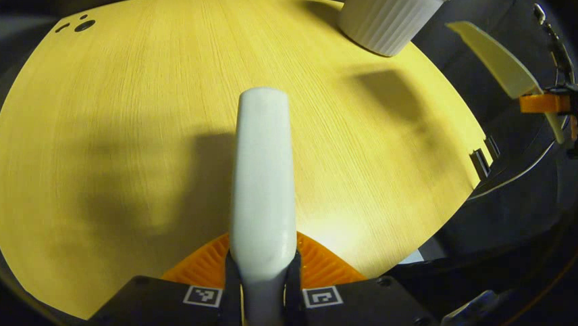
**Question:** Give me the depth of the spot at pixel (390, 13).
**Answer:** roughly 29.9 centimeters

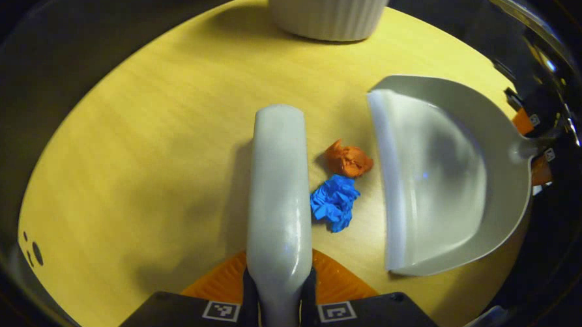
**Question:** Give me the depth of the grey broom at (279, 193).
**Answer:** roughly 12.3 centimeters

